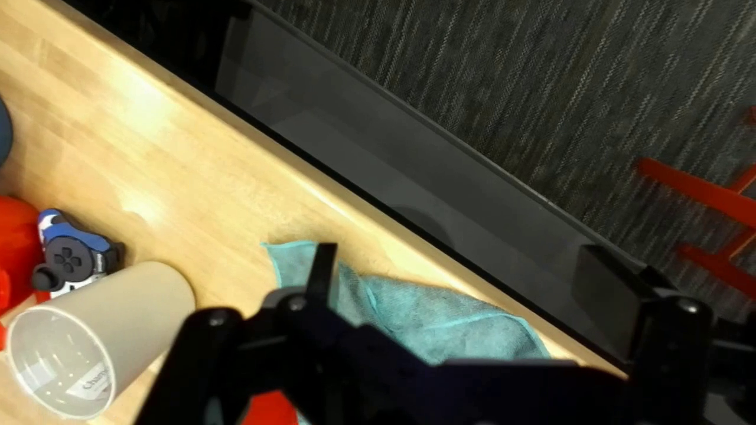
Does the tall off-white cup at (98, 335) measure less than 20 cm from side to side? Yep.
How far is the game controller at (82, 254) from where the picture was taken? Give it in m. It's about 0.40 m away.
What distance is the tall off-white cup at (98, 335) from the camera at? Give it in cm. Approximately 32 cm.
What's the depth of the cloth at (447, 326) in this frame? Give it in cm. Estimated at 38 cm.
